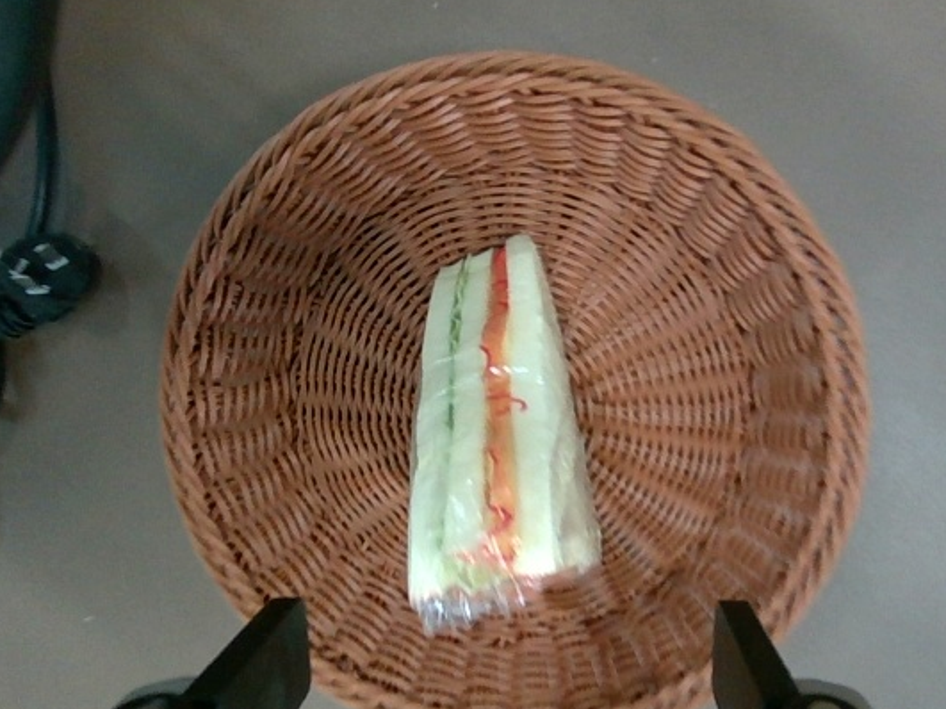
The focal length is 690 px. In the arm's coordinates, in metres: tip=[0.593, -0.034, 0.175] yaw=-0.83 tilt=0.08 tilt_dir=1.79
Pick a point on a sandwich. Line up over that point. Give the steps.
Sandwich: at (494, 444)
Where the gripper would land: (539, 536)
Error right in the picture ≈ -0.017 m
Error up in the picture ≈ 0.025 m
Picture right, in the arm's axes = (cos(yaw), sin(yaw)) = (cos(-0.83), sin(-0.83)) = (0.675, -0.738)
Picture up, in the arm's axes = (-sin(yaw), cos(yaw)) = (0.738, 0.675)
Move = error right × picture right + error up × picture up = -0.017 × (0.675, -0.738) + 0.025 × (0.738, 0.675) = (0.007, 0.029) m
Goal = tip + move = (0.593, -0.034) + (0.007, 0.029) = (0.600, -0.005) m
Distance to move = √(0.007² + 0.029²) = 0.030 m
Lined up already (within 0.02 m)? 0.030 ≥ 0.02, so no
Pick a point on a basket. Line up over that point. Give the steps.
Basket: at (706, 310)
Where the gripper would land: (539, 536)
Error right in the picture ≈ 0.065 m
Error up in the picture ≈ 0.068 m
Picture right, in the arm's axes = (cos(yaw), sin(yaw)) = (cos(-0.83), sin(-0.83)) = (0.675, -0.738)
Picture up, in the arm's axes = (-sin(yaw), cos(yaw)) = (0.738, 0.675)
Move = error right × picture right + error up × picture up = 0.065 × (0.675, -0.738) + 0.068 × (0.738, 0.675) = (0.094, -0.002) m
Goal = tip + move = (0.593, -0.034) + (0.094, -0.002) = (0.687, -0.036) m
Distance to move = √(0.094² + (-0.002)²) = 0.094 m
Lined up already (within 0.02 m)? 0.094 ≥ 0.02, so no
